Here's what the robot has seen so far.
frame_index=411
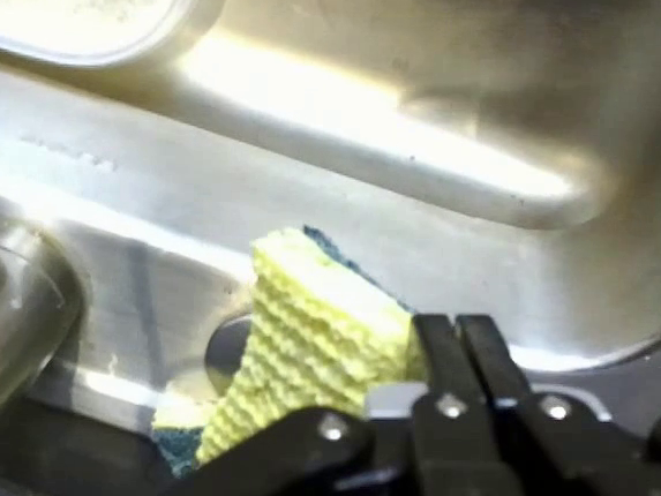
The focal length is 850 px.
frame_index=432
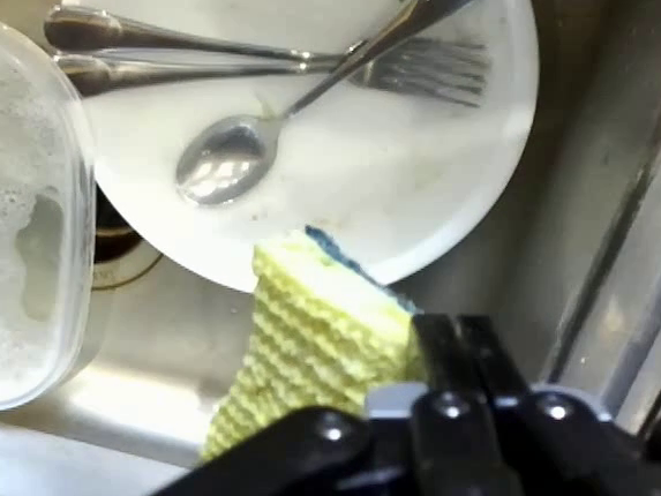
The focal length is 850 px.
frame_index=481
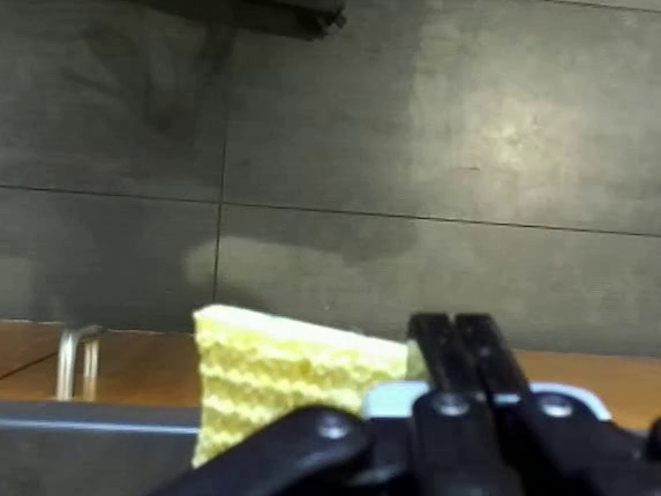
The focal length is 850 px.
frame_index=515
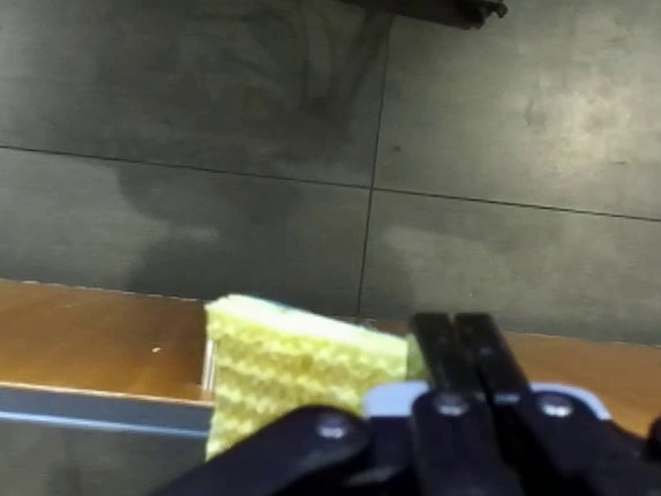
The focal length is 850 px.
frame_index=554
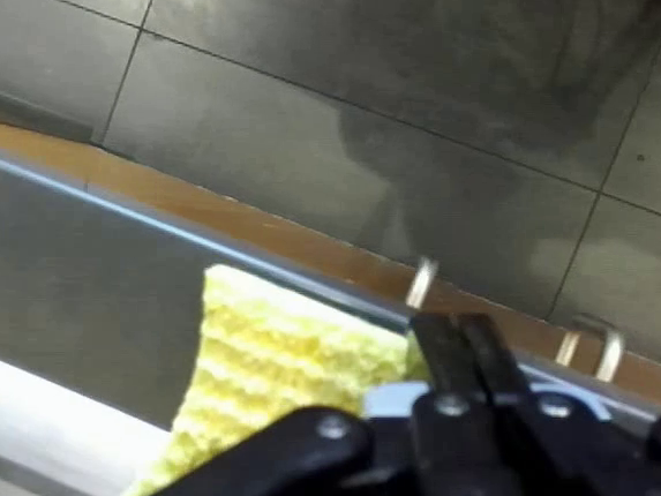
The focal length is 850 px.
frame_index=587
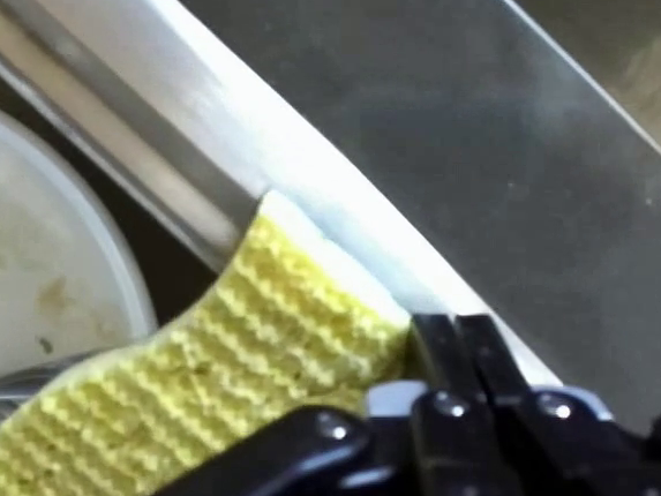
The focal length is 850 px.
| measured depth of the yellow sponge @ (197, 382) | 0.179 meters. |
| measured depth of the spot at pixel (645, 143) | 0.181 meters. |
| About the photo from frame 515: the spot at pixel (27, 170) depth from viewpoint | 1.080 meters. |
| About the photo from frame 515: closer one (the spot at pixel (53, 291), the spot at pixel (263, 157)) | The spot at pixel (53, 291). |
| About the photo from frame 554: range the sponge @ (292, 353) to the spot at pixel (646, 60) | 0.972 meters. |
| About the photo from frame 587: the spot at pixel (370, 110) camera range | 0.181 meters. |
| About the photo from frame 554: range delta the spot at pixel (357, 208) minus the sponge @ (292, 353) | 0.900 meters. |
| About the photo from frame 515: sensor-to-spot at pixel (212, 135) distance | 1.102 meters. |
